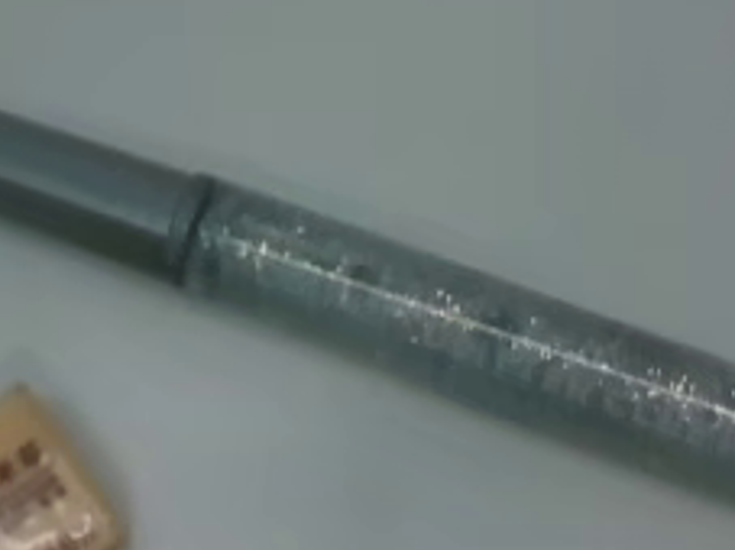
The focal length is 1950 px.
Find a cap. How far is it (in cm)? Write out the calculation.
Location: (95, 195)
Opposite edges: (54, 234), (85, 139)
Size in pixels = √((85 − 54)² + (234 − 139)²) = 100 px
Real size ≈ 1.2 cm
Distance = focal length × real size ÷ size in pixels = 1950 × 1.2 ÷ 100 = 23.4 cm
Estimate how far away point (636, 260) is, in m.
0.239
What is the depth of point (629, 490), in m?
0.229
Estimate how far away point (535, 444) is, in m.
0.231
